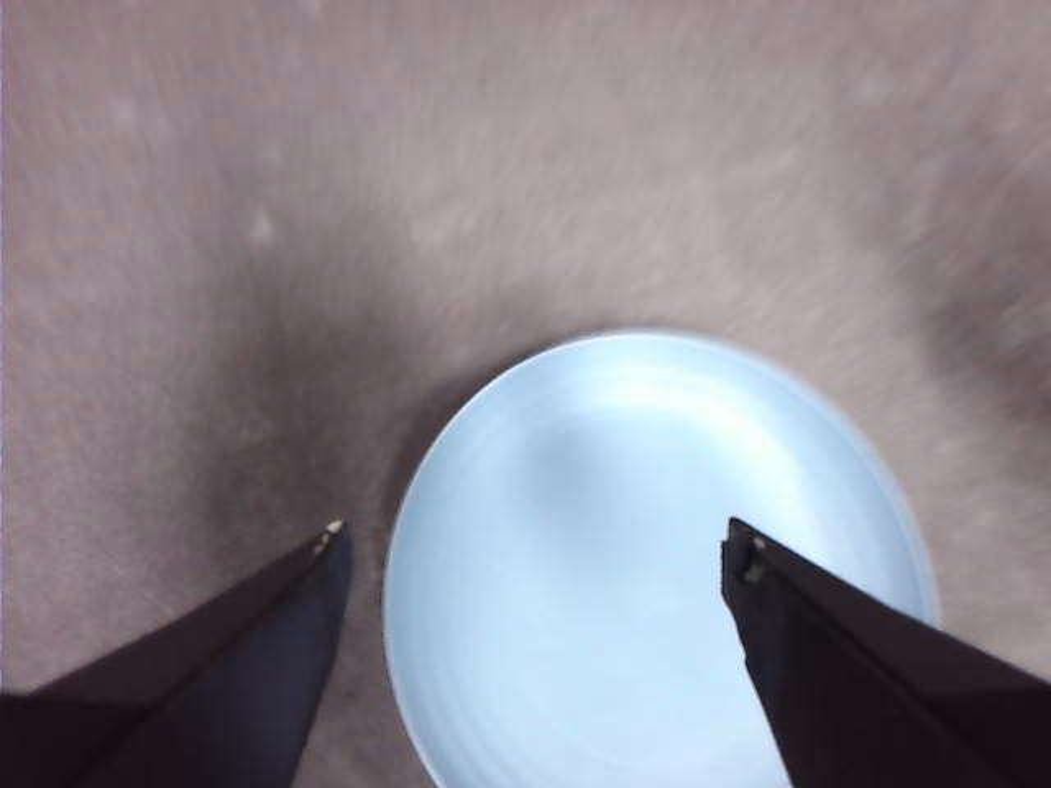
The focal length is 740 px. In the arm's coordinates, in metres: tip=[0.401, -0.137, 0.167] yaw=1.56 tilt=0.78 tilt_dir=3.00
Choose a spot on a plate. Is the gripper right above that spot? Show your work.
Plate: pixel (564, 649)
Where the gripper would land: (484, 638)
Offset right in the image ≈ 0.029 m
Offset up in the image ≈ -0.004 m
Image right, in the arm's axes = (cos(yaw), sin(yaw)) = (cos(1.56), sin(1.56)) = (0.011, 1.000)
Image up, in the arm's axes = (-sin(yaw), cos(yaw)) = (-1.000, 0.011)
Move = offset right × image right + offset up × image up = 0.029 × (0.011, 1.000) + (-0.004) × (-1.000, 0.011) = (0.004, 0.029) m
Target = tip + move = (0.401, -0.137) + (0.004, 0.029) = (0.405, -0.108) m
Distance to move = √(0.004² + 0.029²) = 0.029 m
Lined up (within 0.02 m)? 0.029 ≥ 0.02, so no
